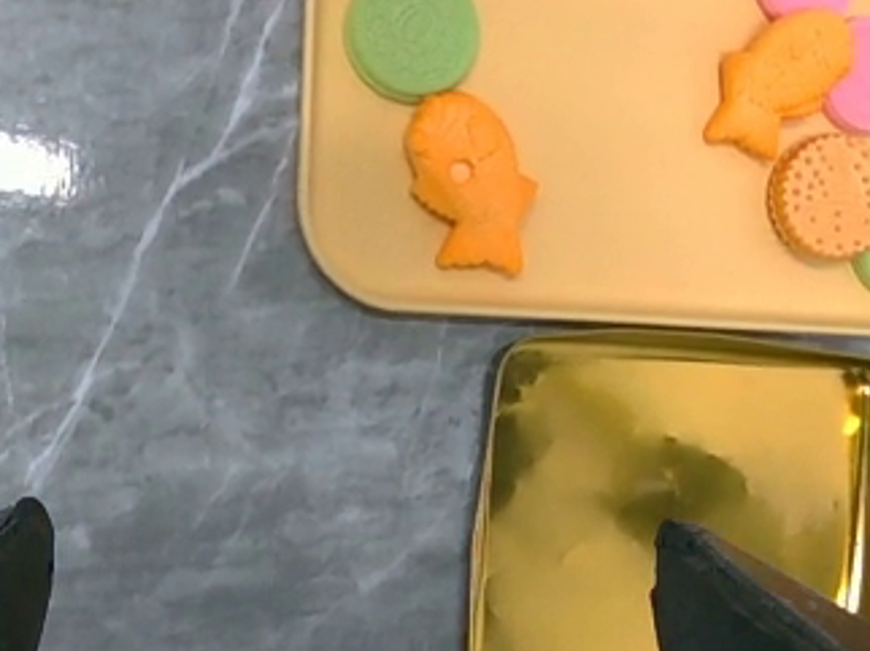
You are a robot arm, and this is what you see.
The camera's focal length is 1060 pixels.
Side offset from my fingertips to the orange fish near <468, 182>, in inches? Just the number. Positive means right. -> +1.1
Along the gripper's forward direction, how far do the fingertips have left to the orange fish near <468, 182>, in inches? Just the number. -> 7.8
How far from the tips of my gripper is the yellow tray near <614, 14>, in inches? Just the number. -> 11.3
